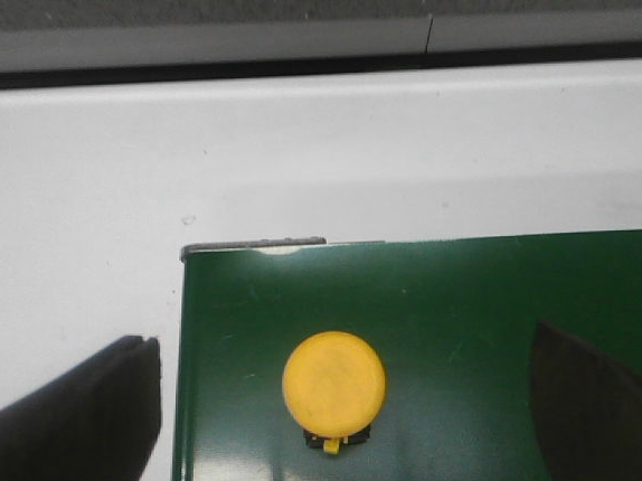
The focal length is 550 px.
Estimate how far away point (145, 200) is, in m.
0.382
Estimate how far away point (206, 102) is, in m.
0.413
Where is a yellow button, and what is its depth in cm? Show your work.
Location: (334, 374)
Opposite edges: (334, 331), (334, 437)
Apparent size = 437 - 331 = 106 px
Physical size ≈ 4.3 cm
Depth = focal length * physical size / apparent size = 550 * 4.3 / 106 = 22.3 cm
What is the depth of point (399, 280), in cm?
29.2
